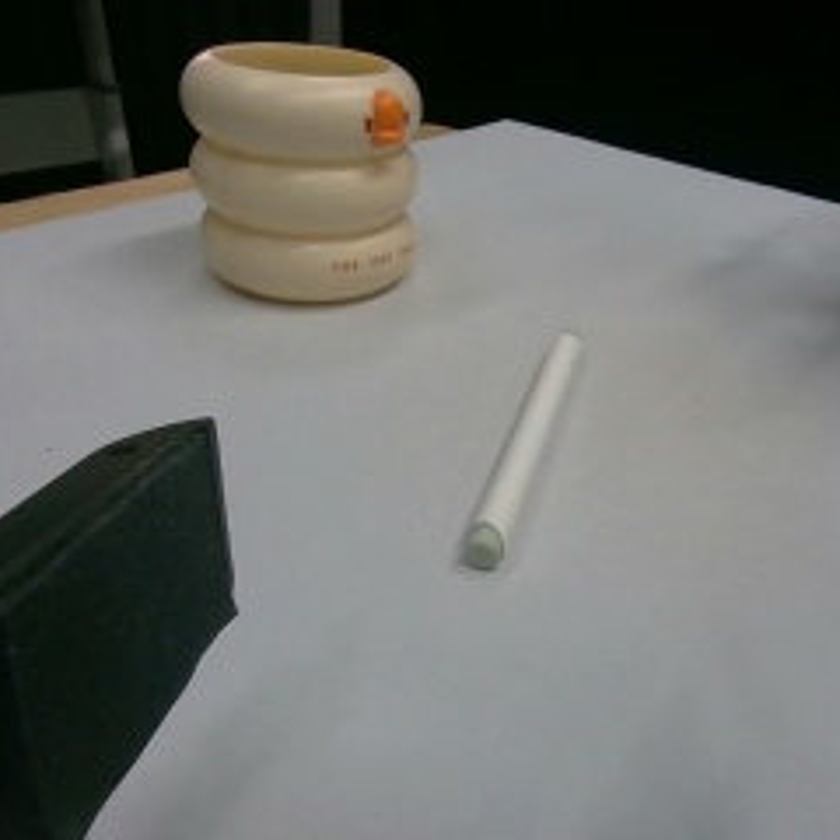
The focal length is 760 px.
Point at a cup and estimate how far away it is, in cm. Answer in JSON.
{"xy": [299, 110], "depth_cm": 30.4}
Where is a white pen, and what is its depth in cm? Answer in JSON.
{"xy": [484, 547], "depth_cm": 21.9}
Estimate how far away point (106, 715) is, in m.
0.064
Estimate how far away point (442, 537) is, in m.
0.233
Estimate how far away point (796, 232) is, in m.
0.523
